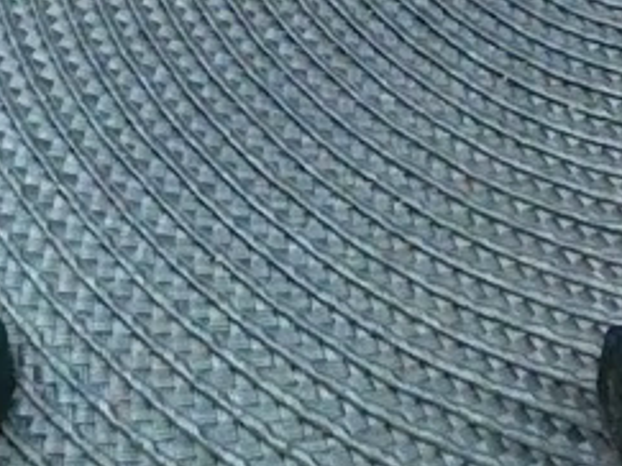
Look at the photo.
Range to pixel column 239, row 200?
1) 44 millimetres
2) 124 millimetres
3) 74 millimetres
4) 209 millimetres
Answer: 2
How much is the distance from pixel column 582, row 216 to pixel column 6, row 177?
1) 90 millimetres
2) 42 millimetres
Answer: 1
Range to pixel column 264, row 170?
1) 128 millimetres
2) 194 millimetres
Answer: 1
Which is at a greater distance from the camera, pixel column 6, row 177 or pixel column 582, row 216?
1) pixel column 6, row 177
2) pixel column 582, row 216
Answer: 2
Give the depth of pixel column 1, row 272 relative to the camera.
1) 110 millimetres
2) 418 millimetres
3) 214 millimetres
Answer: 1
How far do you reckon pixel column 239, row 200 is from pixel column 221, row 193? In millimetres, please. Roughly is fine.
Answer: 3 millimetres
Quick one: depth of pixel column 129, row 180?
1) 121 millimetres
2) 60 millimetres
Answer: 1
Depth of pixel column 221, row 193 from the viewer?
1) 124 millimetres
2) 264 millimetres
Answer: 1
